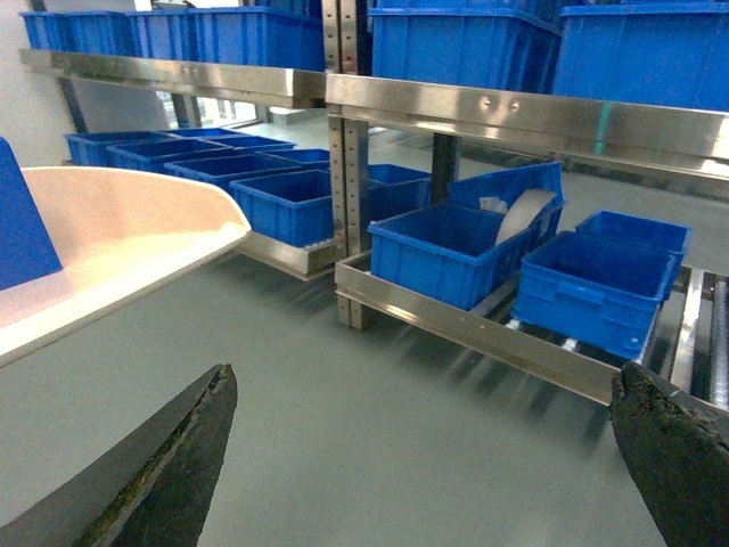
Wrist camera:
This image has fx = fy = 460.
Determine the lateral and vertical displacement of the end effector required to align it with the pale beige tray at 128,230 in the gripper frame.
Left 18 centimeters and down 5 centimeters

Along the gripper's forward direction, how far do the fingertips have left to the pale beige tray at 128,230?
Approximately 20 centimeters

